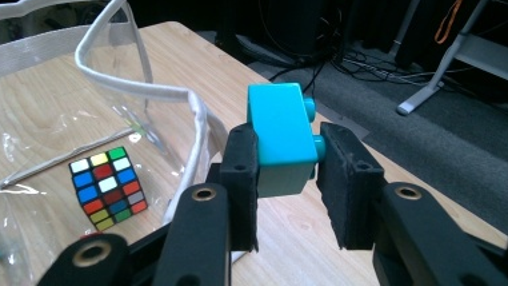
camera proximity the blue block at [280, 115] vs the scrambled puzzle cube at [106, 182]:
The blue block.
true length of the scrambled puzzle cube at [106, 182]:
7.4 cm.
